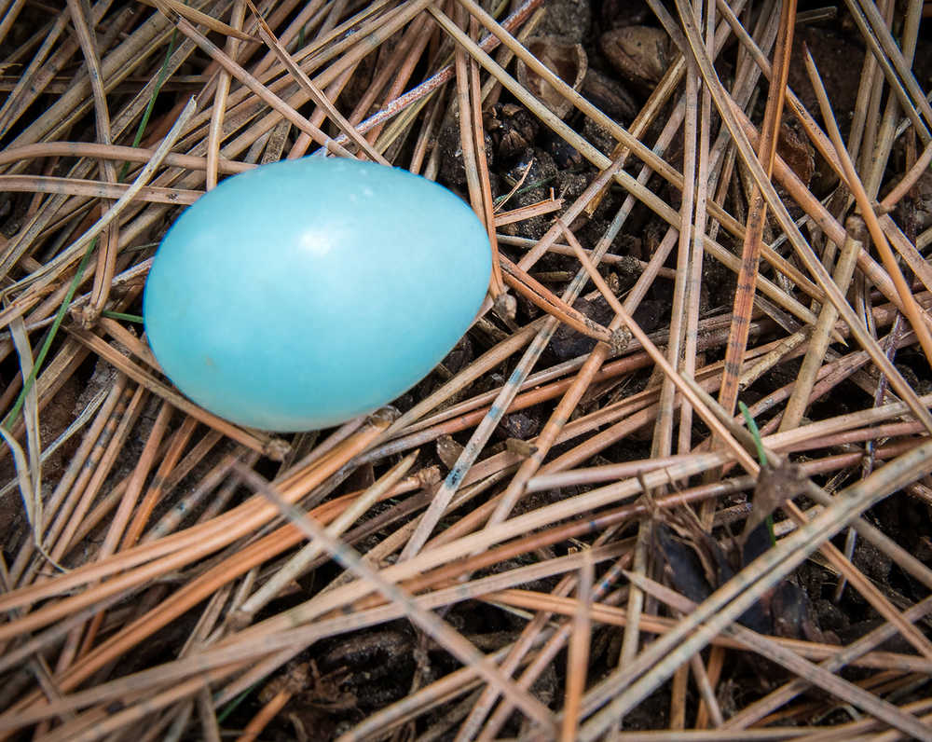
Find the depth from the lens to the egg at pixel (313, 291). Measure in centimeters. 6.8
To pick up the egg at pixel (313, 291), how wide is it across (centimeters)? 2.1
